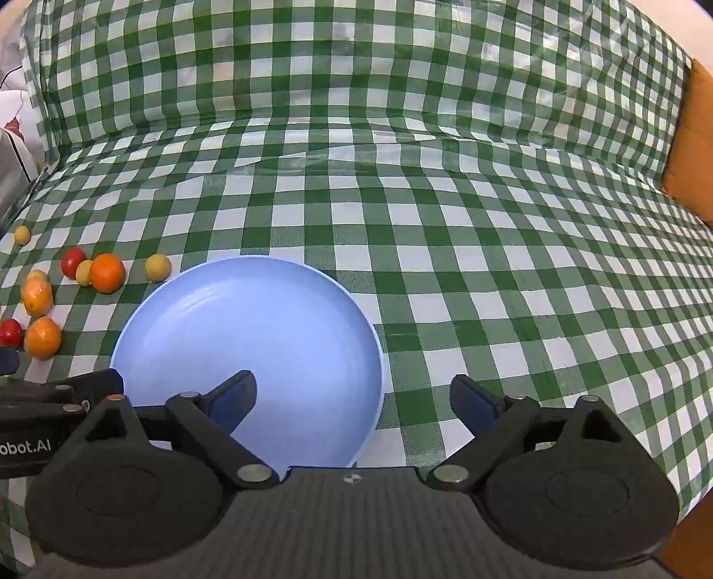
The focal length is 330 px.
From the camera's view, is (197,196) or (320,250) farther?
(197,196)

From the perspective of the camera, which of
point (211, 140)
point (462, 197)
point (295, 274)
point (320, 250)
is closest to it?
point (295, 274)

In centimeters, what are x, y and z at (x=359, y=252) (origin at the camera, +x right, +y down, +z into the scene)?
(0.6, -4.5, 31.8)

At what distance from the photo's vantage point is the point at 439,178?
40.2 cm

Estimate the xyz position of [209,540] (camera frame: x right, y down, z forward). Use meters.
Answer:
(-0.022, 0.037, 0.037)

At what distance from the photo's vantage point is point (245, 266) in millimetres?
269

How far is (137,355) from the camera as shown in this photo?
0.22 meters

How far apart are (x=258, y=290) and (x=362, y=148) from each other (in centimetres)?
25.4

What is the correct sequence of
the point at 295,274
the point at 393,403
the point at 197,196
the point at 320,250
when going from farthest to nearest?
the point at 197,196 > the point at 320,250 > the point at 295,274 > the point at 393,403

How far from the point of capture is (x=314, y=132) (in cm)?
43.3

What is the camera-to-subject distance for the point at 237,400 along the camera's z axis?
0.11 metres

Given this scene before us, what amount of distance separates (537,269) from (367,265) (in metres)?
0.19

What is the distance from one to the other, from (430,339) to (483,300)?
0.241 ft

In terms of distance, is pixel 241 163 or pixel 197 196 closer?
pixel 197 196

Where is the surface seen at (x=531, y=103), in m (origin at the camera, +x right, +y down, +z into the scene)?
(0.324, -0.357, 0.467)

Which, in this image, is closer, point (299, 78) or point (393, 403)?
point (393, 403)

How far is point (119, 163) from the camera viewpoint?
1.268 ft

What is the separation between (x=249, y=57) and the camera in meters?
0.40

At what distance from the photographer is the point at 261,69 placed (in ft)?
1.35

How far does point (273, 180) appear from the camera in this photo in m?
0.37

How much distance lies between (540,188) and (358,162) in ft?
0.93

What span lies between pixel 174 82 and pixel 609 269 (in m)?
0.70

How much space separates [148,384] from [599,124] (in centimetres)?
83.9
